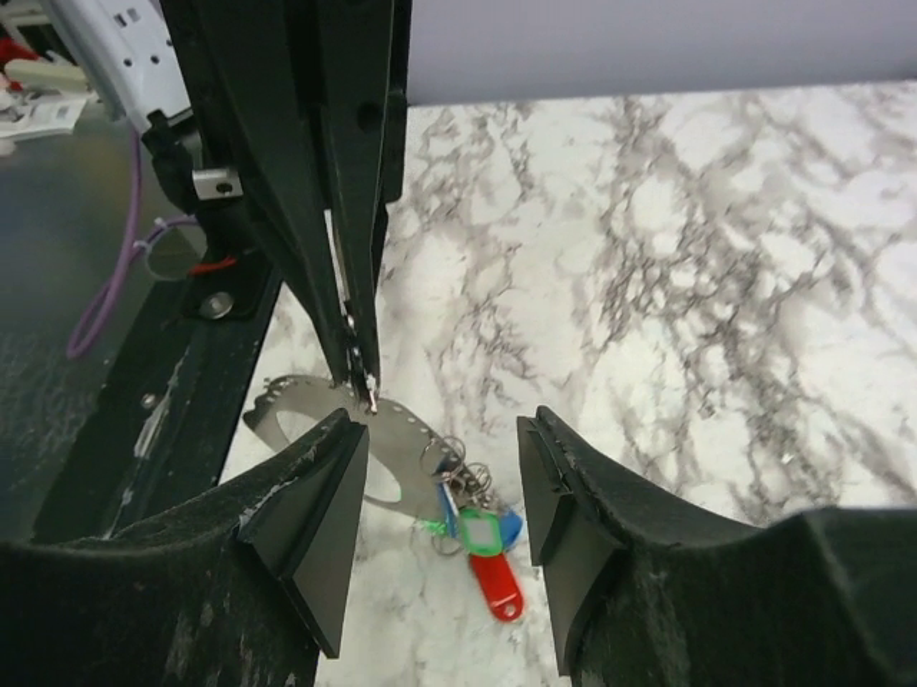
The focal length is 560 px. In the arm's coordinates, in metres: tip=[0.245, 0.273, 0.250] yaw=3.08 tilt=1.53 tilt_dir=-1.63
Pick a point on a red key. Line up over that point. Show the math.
Red key: pixel (495, 576)
Going straight down, the gripper lands at: (476, 620)
Gap right in the image ~ 0.012 m
Gap up in the image ~ 0.023 m
Image right, in the arm's axes = (cos(yaw), sin(yaw)) = (cos(3.08), sin(3.08)) = (-0.998, 0.062)
Image up, in the arm's axes = (-sin(yaw), cos(yaw)) = (-0.062, -0.998)
Move = gap right * image right + gap up * image up = 0.012 * (-0.998, 0.062) + 0.023 * (-0.062, -0.998) = (-0.013, -0.022) m
Goal = tip + move = (0.245, 0.273) + (-0.013, -0.022) = (0.232, 0.251) m
Length of the move = sqrt((-0.013)**2 + (-0.022)**2) = 0.026 m
Lined up before moving (within 0.02 m)? 0.026 >= 0.02, so no
